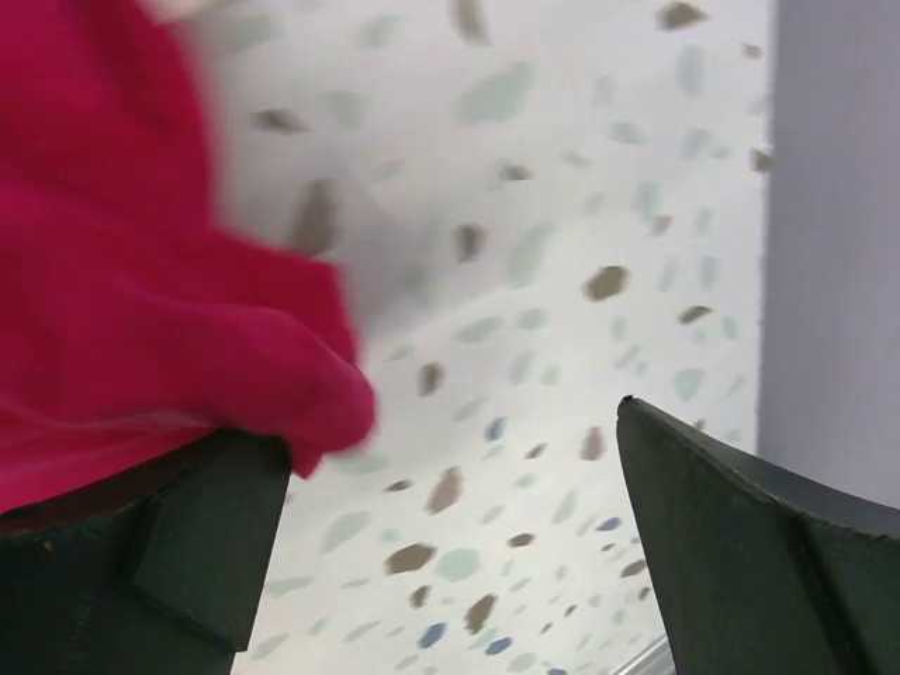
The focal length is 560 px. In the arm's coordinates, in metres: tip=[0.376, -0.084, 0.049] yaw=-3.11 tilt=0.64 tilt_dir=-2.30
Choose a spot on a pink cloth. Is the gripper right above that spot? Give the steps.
Pink cloth: pixel (155, 329)
Where the gripper would land: (402, 355)
Offset right in the image ~ -0.066 m
Offset up in the image ~ 0.035 m
Image right, in the arm's axes = (cos(yaw), sin(yaw)) = (cos(-3.11), sin(-3.11)) = (-1.000, -0.032)
Image up, in the arm's axes = (-sin(yaw), cos(yaw)) = (0.032, -1.000)
Move = offset right * image right + offset up * image up = -0.066 * (-1.000, -0.032) + 0.035 * (0.032, -1.000) = (0.067, -0.033) m
Goal = tip + move = (0.376, -0.084) + (0.067, -0.033) = (0.443, -0.117) m
Length of the move = sqrt(0.067**2 + (-0.033)**2) = 0.075 m
Lined up (within 0.02 m)? 0.075 >= 0.02, so no
